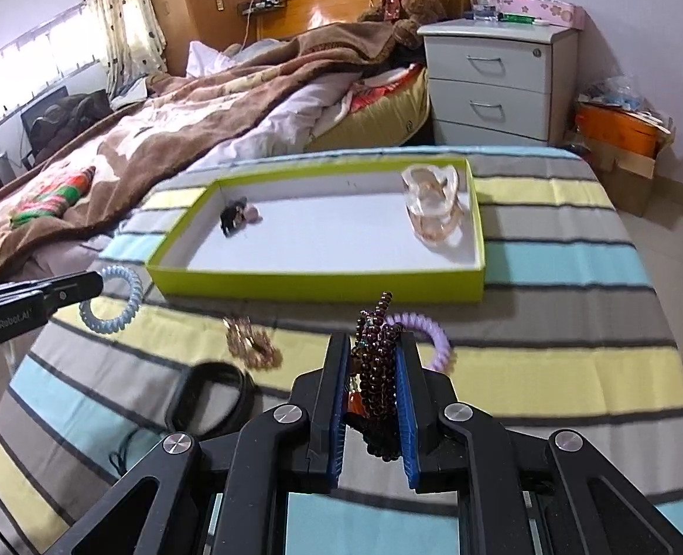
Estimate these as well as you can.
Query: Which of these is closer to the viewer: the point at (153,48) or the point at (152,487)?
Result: the point at (152,487)
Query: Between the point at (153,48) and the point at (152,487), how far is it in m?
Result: 2.967 m
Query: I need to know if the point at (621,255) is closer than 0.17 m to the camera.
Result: no
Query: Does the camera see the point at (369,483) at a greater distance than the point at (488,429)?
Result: yes
